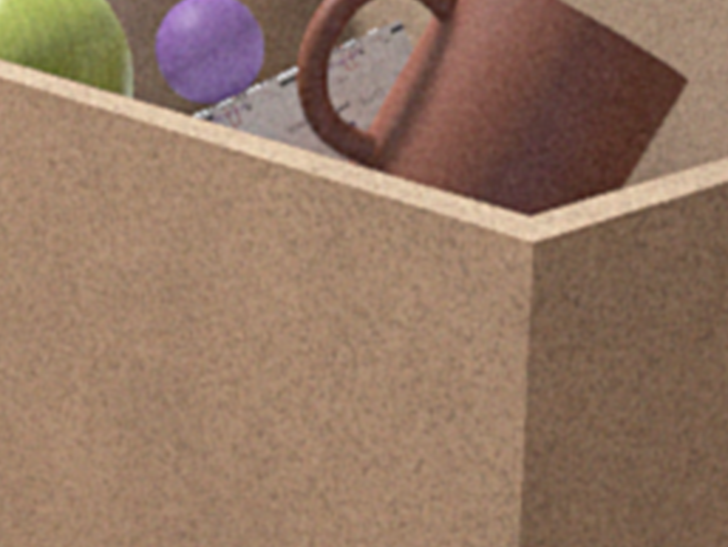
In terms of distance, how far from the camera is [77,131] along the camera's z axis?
1.089 feet

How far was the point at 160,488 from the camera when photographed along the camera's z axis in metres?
0.340

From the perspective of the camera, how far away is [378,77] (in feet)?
1.953

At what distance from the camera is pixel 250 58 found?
627 mm
